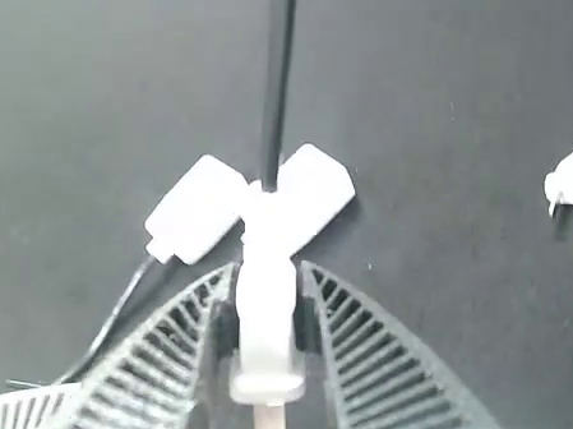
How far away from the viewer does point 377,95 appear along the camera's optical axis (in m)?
0.308

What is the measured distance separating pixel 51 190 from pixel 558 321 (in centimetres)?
28.6

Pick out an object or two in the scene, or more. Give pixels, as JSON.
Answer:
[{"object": "black cord", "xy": [280, 61]}]

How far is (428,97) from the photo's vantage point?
0.969ft

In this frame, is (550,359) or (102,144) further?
(102,144)

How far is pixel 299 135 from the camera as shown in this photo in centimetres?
31.2

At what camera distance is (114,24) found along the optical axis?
0.430 m

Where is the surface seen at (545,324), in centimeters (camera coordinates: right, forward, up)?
(9.9, 21.9, -4.2)

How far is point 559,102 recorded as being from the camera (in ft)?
0.878

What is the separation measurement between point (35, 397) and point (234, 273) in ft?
0.278

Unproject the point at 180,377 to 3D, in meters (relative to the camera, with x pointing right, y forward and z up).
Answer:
(-0.017, 0.096, -0.026)

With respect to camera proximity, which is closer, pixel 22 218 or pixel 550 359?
pixel 550 359

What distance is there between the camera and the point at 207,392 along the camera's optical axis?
0.097 m

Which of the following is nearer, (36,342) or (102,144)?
(36,342)

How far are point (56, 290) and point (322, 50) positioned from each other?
0.654 feet

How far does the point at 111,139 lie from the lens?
14.28 inches

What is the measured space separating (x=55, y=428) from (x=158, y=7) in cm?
38.7

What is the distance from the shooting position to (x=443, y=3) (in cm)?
32.8
